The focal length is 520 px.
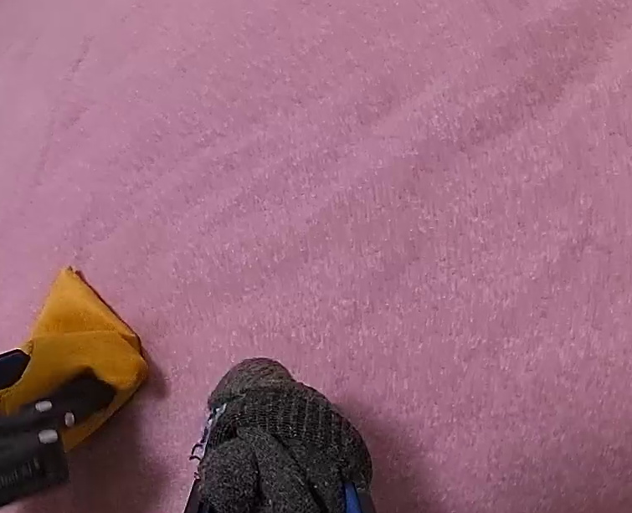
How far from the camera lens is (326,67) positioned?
25.2cm

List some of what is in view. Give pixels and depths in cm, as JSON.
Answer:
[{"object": "orange cloth", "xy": [78, 320], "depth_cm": 23.8}, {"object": "dark grey knitted sock", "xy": [278, 420], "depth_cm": 11.7}]

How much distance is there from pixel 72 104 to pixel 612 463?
42.2 cm

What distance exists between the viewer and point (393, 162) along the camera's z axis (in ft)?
0.69

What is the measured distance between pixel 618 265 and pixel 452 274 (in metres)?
0.06

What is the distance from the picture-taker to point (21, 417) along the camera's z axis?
0.15 m

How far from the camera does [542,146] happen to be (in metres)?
0.18

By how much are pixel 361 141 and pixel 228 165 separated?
0.234 feet

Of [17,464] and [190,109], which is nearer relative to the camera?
[17,464]

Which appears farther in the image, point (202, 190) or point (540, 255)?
point (202, 190)

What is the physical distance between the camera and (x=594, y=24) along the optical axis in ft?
0.64

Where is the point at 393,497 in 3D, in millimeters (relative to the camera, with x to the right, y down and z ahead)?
(27, 80, 158)

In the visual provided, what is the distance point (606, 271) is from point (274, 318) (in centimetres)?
12.9

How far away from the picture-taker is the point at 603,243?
16.0 centimetres

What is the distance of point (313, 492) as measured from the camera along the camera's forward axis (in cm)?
10.7

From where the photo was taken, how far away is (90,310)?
239 mm

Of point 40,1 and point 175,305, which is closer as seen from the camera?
point 175,305

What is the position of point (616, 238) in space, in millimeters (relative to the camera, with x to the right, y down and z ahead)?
(105, -11, 159)
